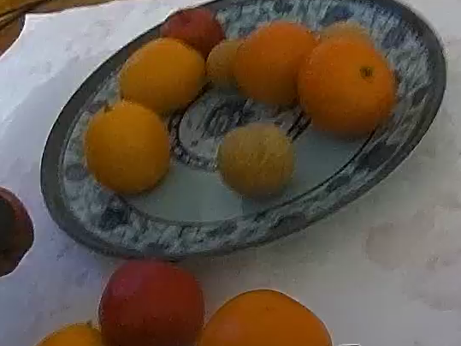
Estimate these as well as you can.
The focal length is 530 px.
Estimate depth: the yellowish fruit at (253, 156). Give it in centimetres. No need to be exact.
17 centimetres
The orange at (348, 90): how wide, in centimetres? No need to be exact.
3 centimetres
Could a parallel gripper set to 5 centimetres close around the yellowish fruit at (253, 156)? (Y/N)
Y
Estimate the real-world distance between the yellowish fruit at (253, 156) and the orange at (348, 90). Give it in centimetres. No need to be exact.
4 centimetres
